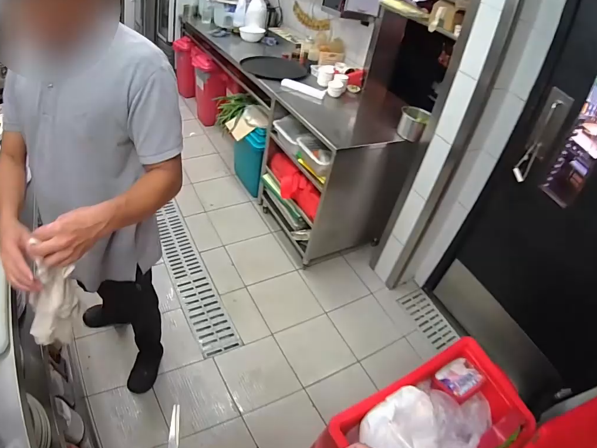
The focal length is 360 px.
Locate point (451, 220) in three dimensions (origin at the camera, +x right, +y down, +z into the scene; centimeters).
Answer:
(72.5, -2.5, 161.4)

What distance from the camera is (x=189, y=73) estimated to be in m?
2.924

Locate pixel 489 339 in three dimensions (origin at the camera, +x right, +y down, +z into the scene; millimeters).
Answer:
(1060, 625, 1722)

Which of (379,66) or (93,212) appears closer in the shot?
(93,212)

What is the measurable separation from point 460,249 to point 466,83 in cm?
86.8

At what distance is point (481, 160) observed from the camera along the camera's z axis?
1384 mm

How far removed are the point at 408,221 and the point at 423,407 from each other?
951 mm

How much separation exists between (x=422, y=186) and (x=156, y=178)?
1.226 m

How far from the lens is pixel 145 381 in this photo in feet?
4.225

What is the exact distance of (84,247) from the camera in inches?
20.14

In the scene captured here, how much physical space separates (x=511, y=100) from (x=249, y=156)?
1456 mm

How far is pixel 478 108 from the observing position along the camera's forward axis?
1.239 m

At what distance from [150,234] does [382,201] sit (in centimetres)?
132.6

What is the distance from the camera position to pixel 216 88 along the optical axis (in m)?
2.565

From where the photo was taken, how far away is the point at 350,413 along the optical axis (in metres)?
0.930

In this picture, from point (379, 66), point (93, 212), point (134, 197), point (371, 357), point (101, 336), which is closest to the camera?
point (93, 212)

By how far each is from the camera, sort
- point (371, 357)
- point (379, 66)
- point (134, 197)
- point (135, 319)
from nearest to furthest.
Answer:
point (134, 197), point (135, 319), point (371, 357), point (379, 66)

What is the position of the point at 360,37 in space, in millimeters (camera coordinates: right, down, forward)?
(357, -1063, 1846)

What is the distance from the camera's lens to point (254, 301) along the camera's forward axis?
1.741 m

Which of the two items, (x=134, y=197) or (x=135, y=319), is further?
(x=135, y=319)

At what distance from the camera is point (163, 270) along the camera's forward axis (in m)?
1.774

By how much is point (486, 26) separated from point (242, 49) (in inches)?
70.11
